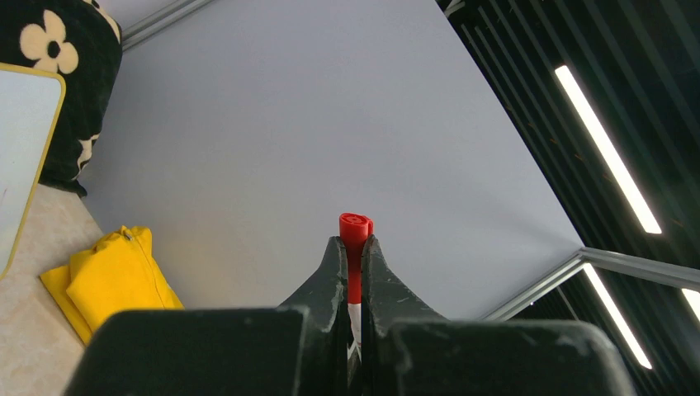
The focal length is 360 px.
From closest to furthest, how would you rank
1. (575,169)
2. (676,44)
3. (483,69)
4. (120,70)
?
(120,70), (676,44), (575,169), (483,69)

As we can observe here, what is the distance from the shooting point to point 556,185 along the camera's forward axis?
2930mm

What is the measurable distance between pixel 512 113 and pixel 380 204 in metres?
2.483

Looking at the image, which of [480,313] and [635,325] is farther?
[635,325]

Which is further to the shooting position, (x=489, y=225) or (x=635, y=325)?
(x=635, y=325)

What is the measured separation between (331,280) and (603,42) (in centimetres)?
247.3

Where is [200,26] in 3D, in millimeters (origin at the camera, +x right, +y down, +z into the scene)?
(-364, -401, 826)

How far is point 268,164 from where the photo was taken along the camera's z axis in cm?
84.2

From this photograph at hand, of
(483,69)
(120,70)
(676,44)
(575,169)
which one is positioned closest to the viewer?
(120,70)

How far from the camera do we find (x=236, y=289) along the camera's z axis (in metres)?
0.839

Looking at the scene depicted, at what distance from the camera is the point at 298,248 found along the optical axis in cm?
84.9

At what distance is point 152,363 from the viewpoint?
0.035 m

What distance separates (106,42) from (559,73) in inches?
91.49

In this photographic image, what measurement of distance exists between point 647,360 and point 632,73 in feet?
8.611

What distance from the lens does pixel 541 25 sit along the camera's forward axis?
2.209 metres

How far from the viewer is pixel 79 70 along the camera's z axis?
55.7cm

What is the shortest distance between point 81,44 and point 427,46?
2.273 feet

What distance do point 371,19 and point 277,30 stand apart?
0.224 m

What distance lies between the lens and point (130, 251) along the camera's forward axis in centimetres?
65.6

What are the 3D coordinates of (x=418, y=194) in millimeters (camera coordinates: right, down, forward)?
(153, -9, 869)

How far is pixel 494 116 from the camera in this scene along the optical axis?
2.883 feet

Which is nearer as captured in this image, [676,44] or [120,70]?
[120,70]

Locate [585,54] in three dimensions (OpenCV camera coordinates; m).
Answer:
(1.271, -0.798, 1.951)
